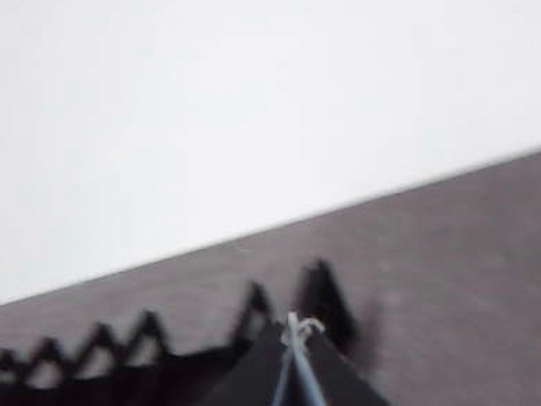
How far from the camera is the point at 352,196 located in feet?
2.73

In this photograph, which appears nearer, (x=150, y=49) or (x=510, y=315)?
(x=510, y=315)

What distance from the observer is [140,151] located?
2.868 ft

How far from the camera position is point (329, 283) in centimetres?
53.8

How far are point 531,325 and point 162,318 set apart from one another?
43.3cm

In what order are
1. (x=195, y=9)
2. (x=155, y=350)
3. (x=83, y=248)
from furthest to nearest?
(x=83, y=248), (x=195, y=9), (x=155, y=350)

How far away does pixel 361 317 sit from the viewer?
1.904 ft

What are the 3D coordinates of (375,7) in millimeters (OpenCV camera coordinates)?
(121, -225, 725)

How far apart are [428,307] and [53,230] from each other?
621mm

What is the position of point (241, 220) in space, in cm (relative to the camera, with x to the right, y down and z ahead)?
(-4.1, 2.5, 88.6)

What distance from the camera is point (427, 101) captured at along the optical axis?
0.76 m

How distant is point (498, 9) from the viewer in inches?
27.36

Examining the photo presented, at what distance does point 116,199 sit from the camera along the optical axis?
914mm

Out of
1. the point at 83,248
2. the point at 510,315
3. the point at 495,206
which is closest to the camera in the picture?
the point at 510,315

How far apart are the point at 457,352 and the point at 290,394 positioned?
15.62 inches

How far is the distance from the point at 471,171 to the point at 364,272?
225mm

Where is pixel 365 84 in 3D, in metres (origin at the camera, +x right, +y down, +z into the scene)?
(0.116, -0.144, 0.765)

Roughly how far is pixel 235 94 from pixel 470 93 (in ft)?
0.95

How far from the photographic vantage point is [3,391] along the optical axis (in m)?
0.58

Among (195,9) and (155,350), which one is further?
(195,9)

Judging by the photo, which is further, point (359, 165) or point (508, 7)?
point (359, 165)

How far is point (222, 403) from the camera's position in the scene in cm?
9.3

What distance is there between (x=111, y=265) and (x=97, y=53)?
0.32 meters
